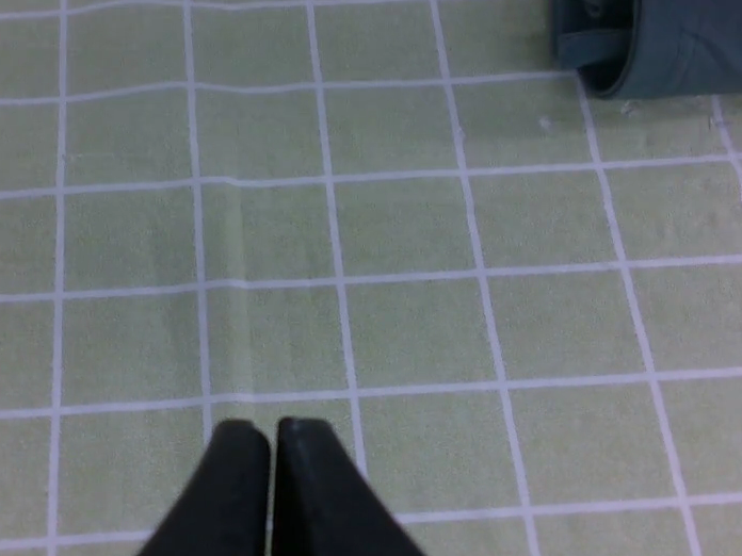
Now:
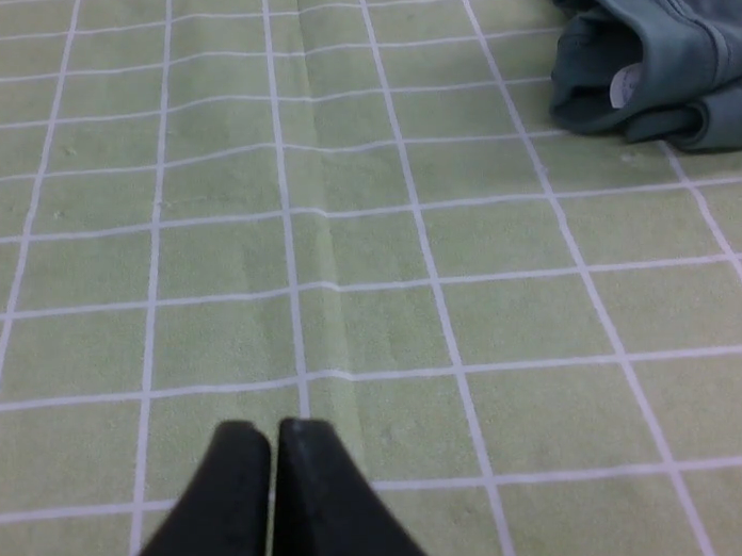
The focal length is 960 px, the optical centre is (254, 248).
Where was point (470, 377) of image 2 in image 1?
[363, 402]
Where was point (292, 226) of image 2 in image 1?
[202, 201]
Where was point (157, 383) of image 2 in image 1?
[66, 398]
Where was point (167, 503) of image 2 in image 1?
[78, 538]
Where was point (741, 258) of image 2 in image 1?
[631, 267]
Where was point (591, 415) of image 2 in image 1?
[465, 451]
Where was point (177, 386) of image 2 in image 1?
[86, 402]
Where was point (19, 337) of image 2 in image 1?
out of view
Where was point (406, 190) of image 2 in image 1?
[321, 154]
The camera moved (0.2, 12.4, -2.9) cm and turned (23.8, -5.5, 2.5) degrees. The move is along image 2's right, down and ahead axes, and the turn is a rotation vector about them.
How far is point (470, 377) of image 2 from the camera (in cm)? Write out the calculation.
Match in image 1: (363, 402)
Lens distortion: small
Without the rotation = (363, 402) rotated by (-23.8, 5.5, -2.5) degrees = (505, 868)
Shift in y = 868 − 377 = 491 px
Pixels from centre = 868 − 248 = 620 px
Depth = (focal length × move down − pixels from centre × move ahead) ÷ shift = (960 × 12.4 − 620 × (-2.9)) ÷ 491 = (11904 − (-1798)) ÷ 491 = 13702 ÷ 491 = 27.9 cm
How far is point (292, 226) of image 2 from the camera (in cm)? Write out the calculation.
Match in image 1: (202, 201)
Lens distortion: small
Without the rotation = (202, 201) rotated by (-23.8, 5.5, -2.5) degrees = (302, 617)
Shift in y = 617 − 226 = 391 px
Pixels from centre = 617 − 248 = 369 px
Depth = (focal length × move down − pixels from centre × move ahead) ÷ shift = (960 × 12.4 − 369 × (-2.9)) ÷ 391 = (11904 − (-1070.1)) ÷ 391 = 12974.1 ÷ 391 = 33.2 cm
